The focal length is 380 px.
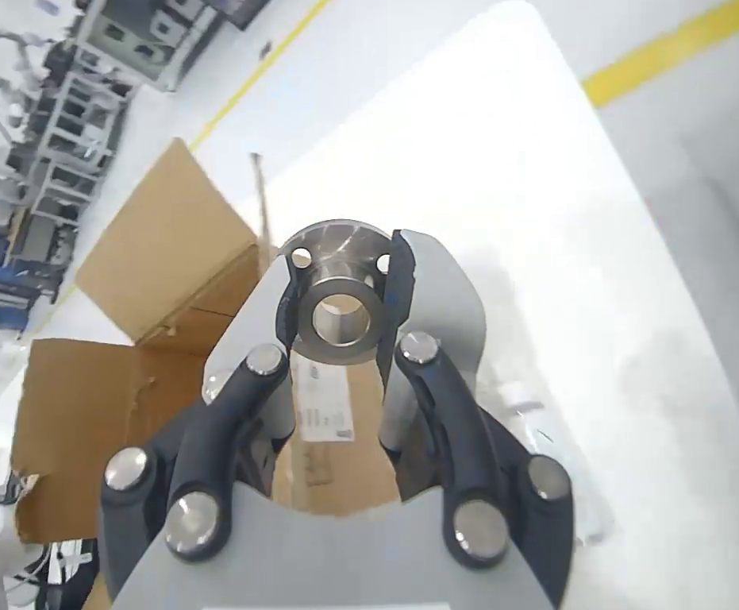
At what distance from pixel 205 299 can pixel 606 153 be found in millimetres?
424

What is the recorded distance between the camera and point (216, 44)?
2.76 meters

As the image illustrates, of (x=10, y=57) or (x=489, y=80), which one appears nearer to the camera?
(x=489, y=80)

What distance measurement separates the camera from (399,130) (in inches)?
18.95

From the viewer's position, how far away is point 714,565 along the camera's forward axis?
9.32 inches

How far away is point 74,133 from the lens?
13.404 feet

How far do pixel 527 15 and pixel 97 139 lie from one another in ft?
17.59

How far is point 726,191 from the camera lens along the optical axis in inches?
28.42

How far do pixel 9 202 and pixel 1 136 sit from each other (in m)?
0.87

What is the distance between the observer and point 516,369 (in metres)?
0.34

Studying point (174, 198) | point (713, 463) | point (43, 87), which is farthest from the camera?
point (43, 87)

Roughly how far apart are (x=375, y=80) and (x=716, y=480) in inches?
63.29

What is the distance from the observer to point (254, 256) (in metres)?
0.37

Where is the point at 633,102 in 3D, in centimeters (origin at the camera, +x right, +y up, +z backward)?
(61.5, 46.6, -85.1)

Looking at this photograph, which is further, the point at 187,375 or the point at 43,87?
the point at 43,87

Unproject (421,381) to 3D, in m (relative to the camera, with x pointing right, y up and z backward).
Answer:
(0.010, -0.017, -0.084)

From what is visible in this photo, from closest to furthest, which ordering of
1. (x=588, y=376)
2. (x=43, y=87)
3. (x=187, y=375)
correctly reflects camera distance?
(x=588, y=376) → (x=187, y=375) → (x=43, y=87)

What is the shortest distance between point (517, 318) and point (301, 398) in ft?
0.66

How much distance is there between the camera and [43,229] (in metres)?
4.27

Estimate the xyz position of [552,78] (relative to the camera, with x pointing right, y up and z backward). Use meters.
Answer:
(0.179, 0.222, -0.358)

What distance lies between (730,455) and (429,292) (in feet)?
0.88

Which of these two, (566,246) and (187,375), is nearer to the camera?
(566,246)

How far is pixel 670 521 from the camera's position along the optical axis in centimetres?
25.7
